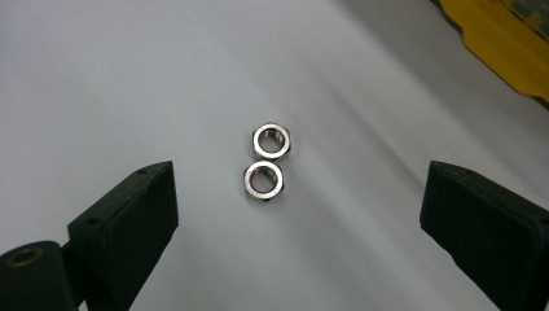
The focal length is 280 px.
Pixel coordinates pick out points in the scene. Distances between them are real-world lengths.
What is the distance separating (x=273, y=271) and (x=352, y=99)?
0.370 feet

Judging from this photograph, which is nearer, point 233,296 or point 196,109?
point 233,296

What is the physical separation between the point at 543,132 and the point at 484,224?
162 mm

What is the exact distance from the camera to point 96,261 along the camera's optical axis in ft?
0.197

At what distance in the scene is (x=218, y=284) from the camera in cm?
14.5

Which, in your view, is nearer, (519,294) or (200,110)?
(519,294)

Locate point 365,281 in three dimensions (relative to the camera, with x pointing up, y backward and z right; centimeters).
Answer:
(-6.7, -14.9, 4.9)

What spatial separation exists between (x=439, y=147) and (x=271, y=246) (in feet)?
0.388

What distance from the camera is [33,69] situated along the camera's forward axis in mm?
173

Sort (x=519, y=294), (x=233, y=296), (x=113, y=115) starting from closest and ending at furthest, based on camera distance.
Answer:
(x=519, y=294), (x=233, y=296), (x=113, y=115)

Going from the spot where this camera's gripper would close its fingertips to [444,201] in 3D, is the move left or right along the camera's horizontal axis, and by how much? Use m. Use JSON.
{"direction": "right", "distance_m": 0.043}

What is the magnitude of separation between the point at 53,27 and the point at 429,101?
0.248m

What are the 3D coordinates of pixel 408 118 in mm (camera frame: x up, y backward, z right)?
(23, -176, 85)

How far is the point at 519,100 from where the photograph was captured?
183 mm

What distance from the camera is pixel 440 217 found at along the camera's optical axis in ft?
0.285

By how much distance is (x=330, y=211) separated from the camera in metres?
0.158

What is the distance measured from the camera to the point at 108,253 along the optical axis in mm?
61

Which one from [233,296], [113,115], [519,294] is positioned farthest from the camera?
[113,115]

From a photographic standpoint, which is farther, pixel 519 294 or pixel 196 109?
pixel 196 109

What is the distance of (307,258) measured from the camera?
15.0cm

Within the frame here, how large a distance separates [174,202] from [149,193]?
0.017 metres

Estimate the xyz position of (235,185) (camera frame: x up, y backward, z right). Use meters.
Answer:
(-0.017, -0.159, -0.022)

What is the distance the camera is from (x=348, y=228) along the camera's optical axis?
0.511 feet

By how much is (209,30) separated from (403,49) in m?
0.132

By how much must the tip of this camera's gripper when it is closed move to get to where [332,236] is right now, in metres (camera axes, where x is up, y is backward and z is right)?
(-0.038, -0.042, 0.023)

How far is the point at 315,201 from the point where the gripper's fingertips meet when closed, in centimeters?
5.3

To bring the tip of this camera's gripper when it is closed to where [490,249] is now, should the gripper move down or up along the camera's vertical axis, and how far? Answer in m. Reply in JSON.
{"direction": "down", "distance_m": 0.017}
